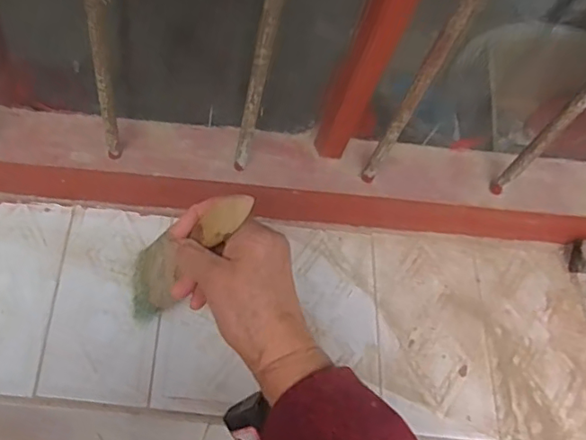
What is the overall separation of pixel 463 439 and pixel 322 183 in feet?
0.810

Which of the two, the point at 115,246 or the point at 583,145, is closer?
the point at 115,246

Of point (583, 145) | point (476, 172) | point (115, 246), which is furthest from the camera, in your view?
point (583, 145)

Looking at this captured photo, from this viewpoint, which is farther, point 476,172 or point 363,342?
point 476,172

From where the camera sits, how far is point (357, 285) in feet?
1.733

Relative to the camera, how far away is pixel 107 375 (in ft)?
1.424

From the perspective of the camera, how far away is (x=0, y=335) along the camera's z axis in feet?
1.411

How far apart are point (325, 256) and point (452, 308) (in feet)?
0.403

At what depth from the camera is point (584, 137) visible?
0.854 m

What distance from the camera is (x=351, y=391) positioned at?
33.0cm

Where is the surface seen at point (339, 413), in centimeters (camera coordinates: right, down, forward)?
(2.4, 11.0, 31.1)

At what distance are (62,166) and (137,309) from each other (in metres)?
0.145

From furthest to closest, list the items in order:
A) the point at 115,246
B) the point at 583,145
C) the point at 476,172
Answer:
the point at 583,145 → the point at 476,172 → the point at 115,246

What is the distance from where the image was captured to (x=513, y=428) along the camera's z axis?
49.0cm

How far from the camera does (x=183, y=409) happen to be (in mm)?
438

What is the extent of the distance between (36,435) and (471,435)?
69.1 centimetres

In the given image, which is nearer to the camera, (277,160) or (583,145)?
(277,160)

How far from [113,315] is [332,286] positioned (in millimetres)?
204

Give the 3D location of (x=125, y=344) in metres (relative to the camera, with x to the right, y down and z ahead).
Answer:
(-0.147, 0.109, 0.451)

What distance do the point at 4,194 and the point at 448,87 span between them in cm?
65.5

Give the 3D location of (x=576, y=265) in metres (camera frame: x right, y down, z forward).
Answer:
(0.259, 0.046, 0.575)

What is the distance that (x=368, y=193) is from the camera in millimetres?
515

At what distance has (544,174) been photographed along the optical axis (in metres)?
0.577
